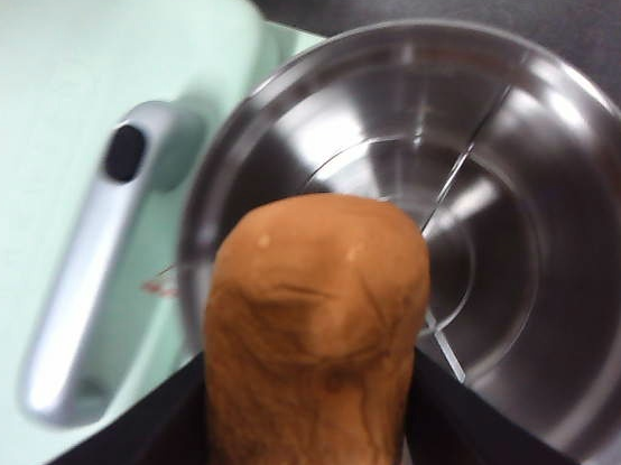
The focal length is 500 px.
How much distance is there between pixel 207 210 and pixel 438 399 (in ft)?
0.350

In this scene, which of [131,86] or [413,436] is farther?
[131,86]

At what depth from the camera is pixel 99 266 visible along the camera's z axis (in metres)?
0.194

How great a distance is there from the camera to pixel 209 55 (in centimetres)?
22.6

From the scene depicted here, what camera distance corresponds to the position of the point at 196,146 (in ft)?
0.719

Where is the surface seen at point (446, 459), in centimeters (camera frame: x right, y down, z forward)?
(2.3, 3.9, 8.7)

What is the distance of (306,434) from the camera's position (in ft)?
0.310

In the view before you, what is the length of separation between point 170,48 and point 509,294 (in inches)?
7.05

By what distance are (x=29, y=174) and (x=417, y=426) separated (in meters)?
0.216

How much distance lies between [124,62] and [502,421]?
0.711ft

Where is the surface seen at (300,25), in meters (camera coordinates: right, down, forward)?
(-0.006, -0.129, 0.319)

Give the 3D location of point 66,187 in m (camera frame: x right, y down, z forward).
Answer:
(-0.112, -0.021, 0.233)

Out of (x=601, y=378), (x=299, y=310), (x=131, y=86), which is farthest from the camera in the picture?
(x=131, y=86)

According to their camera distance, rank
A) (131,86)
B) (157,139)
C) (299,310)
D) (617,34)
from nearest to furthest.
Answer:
(299,310)
(157,139)
(131,86)
(617,34)

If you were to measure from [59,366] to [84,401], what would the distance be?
0.084 ft

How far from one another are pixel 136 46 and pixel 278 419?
0.641ft

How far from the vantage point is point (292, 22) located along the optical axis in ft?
1.049

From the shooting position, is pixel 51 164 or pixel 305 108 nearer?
pixel 305 108

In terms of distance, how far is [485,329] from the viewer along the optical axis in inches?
8.11

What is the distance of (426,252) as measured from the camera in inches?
4.03

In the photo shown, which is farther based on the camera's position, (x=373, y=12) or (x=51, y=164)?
(x=373, y=12)

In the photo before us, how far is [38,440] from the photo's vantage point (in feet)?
0.766

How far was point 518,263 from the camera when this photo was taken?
19.6 cm
